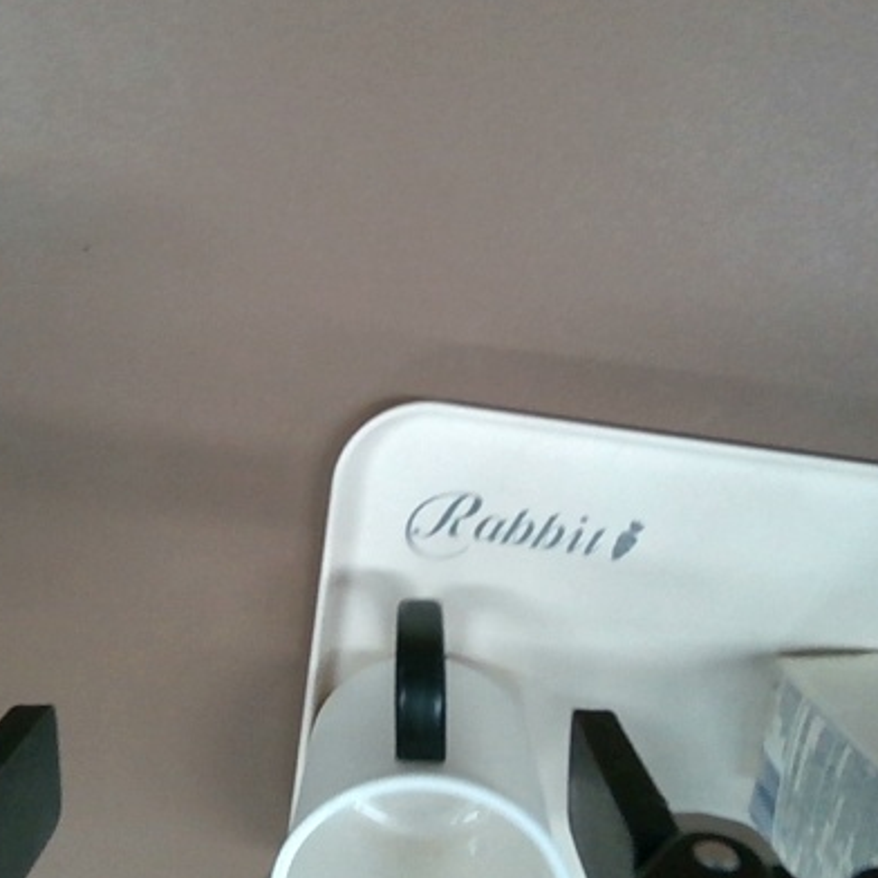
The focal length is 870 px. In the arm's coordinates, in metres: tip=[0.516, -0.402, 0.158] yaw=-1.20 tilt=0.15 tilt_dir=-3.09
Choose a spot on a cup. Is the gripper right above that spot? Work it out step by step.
Cup: at (417, 850)
Where the gripper would land: (359, 495)
Offset right in the image ~ 0.020 m
Offset up in the image ~ -0.157 m
Image right, in the arm's axes = (cos(yaw), sin(yaw)) = (cos(-1.20), sin(-1.20)) = (0.362, -0.932)
Image up, in the arm's axes = (-sin(yaw), cos(yaw)) = (0.932, 0.362)
Move = offset right * image right + offset up * image up = 0.020 * (0.362, -0.932) + (-0.157) * (0.932, 0.362) = (-0.139, -0.075) m
Goal = tip + move = (0.516, -0.402) + (-0.139, -0.075) = (0.377, -0.477) m
Distance to move = sqrt((-0.139)**2 + (-0.075)**2) = 0.158 m
Lined up (within 0.02 m)? 0.158 >= 0.02, so no
